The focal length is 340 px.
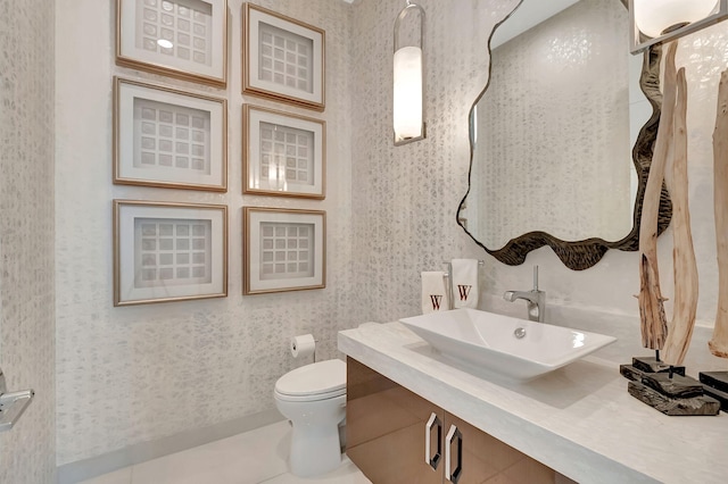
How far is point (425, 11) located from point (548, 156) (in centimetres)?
112

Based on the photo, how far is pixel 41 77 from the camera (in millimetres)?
1386

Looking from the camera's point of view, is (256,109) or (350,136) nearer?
(256,109)

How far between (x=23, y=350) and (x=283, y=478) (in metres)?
1.23

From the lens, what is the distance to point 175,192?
1.84 m

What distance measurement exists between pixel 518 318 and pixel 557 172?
1.86 feet

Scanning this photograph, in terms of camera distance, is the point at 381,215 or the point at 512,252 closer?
the point at 512,252

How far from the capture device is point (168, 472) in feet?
5.62

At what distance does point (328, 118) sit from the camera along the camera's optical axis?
7.70ft

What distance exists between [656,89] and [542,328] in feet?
2.63

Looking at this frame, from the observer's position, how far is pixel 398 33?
6.15 feet

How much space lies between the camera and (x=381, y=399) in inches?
48.3

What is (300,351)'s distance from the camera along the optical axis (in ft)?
6.76

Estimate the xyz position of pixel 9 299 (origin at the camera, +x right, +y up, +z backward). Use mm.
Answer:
(-1096, -178, -1048)

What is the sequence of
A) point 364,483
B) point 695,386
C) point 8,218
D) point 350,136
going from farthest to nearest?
point 350,136, point 364,483, point 8,218, point 695,386

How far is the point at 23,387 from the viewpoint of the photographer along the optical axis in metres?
1.12

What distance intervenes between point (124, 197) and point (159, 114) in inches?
18.8

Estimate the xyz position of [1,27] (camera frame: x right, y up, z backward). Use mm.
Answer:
(-1079, 638, -1009)

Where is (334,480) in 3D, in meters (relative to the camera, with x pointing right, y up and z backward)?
(-0.14, -1.17, -1.67)

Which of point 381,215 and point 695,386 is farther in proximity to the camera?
point 381,215

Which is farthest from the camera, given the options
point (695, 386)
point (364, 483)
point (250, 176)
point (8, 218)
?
point (250, 176)

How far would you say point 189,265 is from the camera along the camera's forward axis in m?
1.88

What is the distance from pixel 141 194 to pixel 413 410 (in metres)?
1.67
